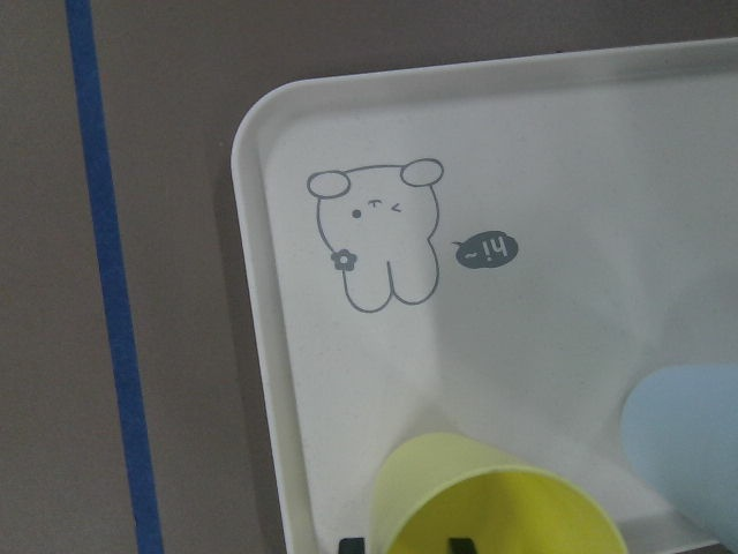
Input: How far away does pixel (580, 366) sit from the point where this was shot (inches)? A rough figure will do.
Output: About 9 inches
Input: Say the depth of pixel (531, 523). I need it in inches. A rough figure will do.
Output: About 8 inches
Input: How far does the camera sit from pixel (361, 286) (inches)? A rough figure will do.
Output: About 9 inches
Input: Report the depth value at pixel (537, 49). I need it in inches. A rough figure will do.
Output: About 10 inches
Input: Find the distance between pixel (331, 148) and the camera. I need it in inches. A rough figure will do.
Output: About 9 inches
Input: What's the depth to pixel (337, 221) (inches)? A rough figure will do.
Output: About 9 inches
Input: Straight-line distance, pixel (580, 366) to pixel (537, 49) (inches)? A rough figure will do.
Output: About 6 inches
